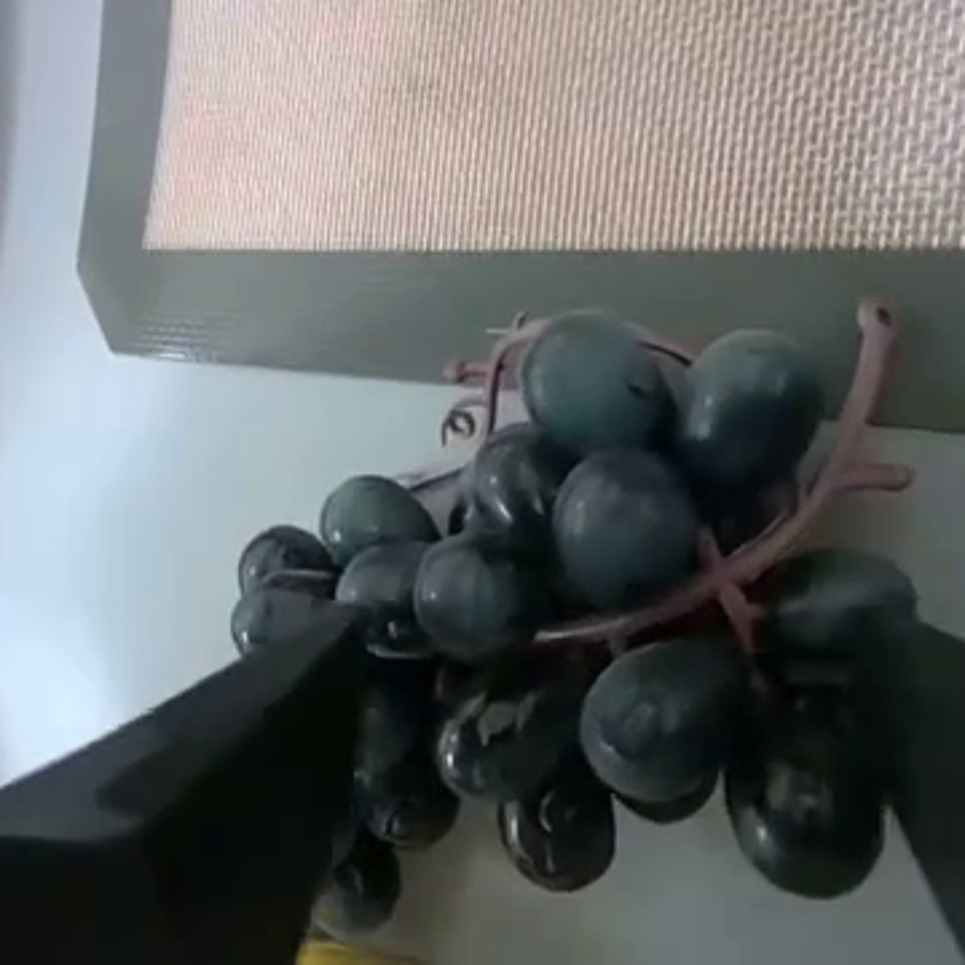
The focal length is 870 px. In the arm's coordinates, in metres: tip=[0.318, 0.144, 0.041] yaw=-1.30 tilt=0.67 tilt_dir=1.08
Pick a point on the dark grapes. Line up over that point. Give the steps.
Dark grapes: pixel (591, 625)
Spot straight below the gripper: (613, 642)
Error right in the picture ≈ -0.003 m
Error up in the picture ≈ 0.002 m
Picture right, in the arm's axes = (cos(yaw), sin(yaw)) = (cos(-1.30), sin(-1.30)) = (0.267, -0.964)
Picture up, in the arm's axes = (-sin(yaw), cos(yaw)) = (0.964, 0.267)
Move = error right × picture right + error up × picture up = -0.003 × (0.267, -0.964) + 0.002 × (0.964, 0.267) = (0.001, 0.003) m
Target = tip + move = (0.318, 0.144) + (0.001, 0.003) = (0.319, 0.147) m
Distance to move = √(0.001² + 0.003²) = 0.003 m
Lined up already (within 0.02 m)? 0.003 < 0.02, so yes
